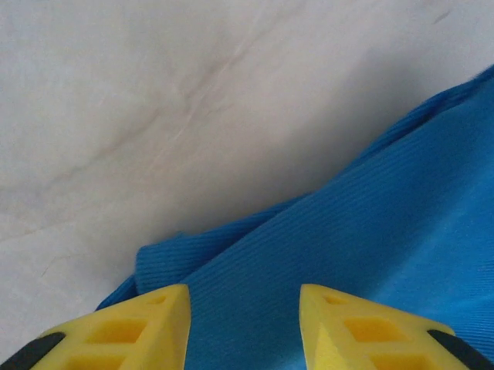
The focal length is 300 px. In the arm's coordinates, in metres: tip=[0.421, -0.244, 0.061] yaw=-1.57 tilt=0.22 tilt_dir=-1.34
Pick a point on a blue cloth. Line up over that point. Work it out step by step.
Blue cloth: pixel (397, 233)
Going straight down, the gripper lands at: (236, 272)
Gap right in the picture ≈ 0.059 m
Gap up in the picture ≈ 0.009 m
Picture right, in the arm's axes = (cos(yaw), sin(yaw)) = (cos(-1.57), sin(-1.57)) = (0.001, -1.000)
Picture up, in the arm's axes = (-sin(yaw), cos(yaw)) = (1.000, 0.001)
Move = gap right × picture right + gap up × picture up = 0.059 × (0.001, -1.000) + 0.009 × (1.000, 0.001) = (0.009, -0.059) m
Target = tip + move = (0.421, -0.244) + (0.009, -0.059) = (0.430, -0.303) m
Length of the move = √(0.009² + (-0.059)²) = 0.060 m
Lined up before the move (within 0.02 m)? 0.060 ≥ 0.02, so no
